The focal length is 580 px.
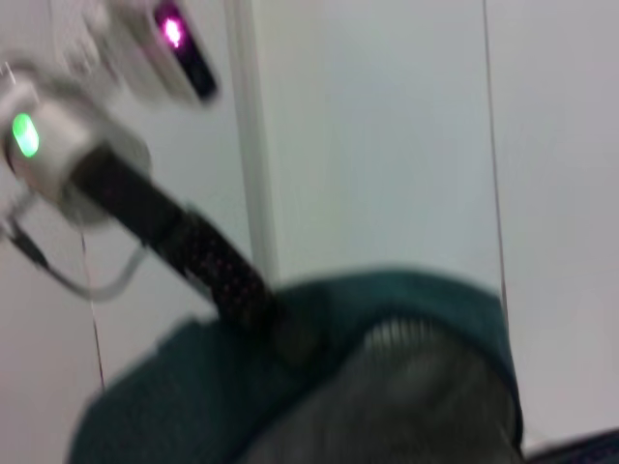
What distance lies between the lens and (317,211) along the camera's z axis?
103.7 cm

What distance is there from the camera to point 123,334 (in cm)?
139.0

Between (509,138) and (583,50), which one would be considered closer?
(583,50)

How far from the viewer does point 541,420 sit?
58.9 cm

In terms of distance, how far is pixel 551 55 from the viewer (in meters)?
0.51

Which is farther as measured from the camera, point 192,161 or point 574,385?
point 192,161

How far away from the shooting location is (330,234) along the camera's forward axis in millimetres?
999

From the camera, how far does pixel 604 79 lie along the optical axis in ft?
1.54

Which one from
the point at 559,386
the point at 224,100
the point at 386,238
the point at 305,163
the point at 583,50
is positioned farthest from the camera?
the point at 224,100

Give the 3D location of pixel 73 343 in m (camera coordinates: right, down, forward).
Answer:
(-0.562, 0.253, 1.372)

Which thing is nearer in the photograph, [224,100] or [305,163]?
[305,163]

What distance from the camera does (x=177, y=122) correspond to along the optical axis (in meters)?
1.35

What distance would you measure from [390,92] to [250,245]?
729mm

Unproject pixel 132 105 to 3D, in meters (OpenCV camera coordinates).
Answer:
(-0.415, -0.291, 1.329)

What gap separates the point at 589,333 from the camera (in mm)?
521

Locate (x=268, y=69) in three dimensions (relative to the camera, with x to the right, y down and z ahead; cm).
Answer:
(-9.5, -33.1, 117.0)

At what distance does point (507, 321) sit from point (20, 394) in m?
1.18

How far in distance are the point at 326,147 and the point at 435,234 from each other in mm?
320

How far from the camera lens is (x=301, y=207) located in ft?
3.64

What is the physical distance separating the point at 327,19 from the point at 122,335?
890 millimetres

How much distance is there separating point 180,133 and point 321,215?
1.654 feet

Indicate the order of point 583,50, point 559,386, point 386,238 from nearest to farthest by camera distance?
point 583,50 → point 559,386 → point 386,238

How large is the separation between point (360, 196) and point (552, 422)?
0.42 m
